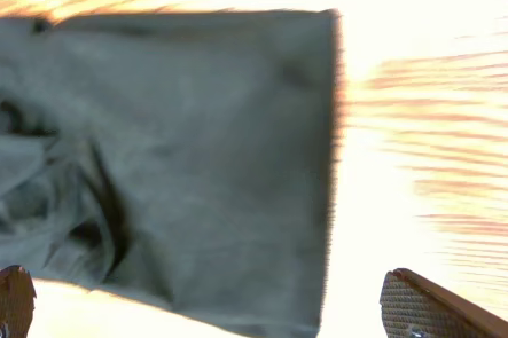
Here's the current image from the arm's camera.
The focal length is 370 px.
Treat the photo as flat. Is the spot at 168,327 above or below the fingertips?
Below
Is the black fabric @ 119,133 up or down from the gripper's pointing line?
Down
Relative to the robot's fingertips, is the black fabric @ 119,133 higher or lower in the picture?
Higher
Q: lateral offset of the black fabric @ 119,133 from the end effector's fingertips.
Left by 6.4 cm
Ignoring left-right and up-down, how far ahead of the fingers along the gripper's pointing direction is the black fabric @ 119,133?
17.9 cm
